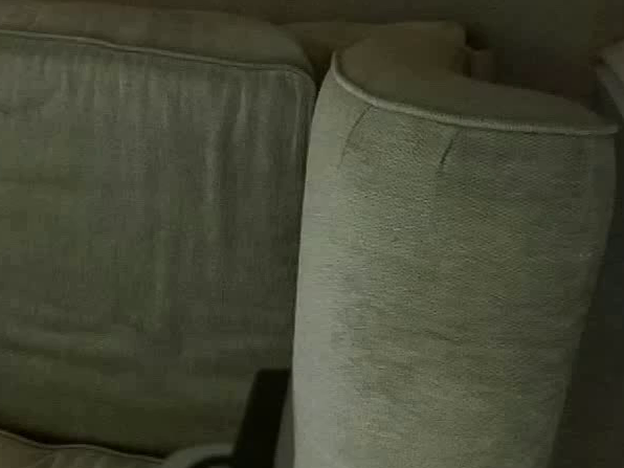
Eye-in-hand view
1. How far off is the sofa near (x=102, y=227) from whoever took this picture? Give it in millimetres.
About 1035 millimetres.
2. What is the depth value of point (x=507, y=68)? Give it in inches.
About 50.3 inches.
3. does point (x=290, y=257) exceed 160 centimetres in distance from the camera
Nope
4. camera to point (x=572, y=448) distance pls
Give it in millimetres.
Estimated at 1347 millimetres.
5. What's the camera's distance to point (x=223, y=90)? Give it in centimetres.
Its depth is about 93.6 centimetres.
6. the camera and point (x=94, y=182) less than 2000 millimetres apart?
Yep
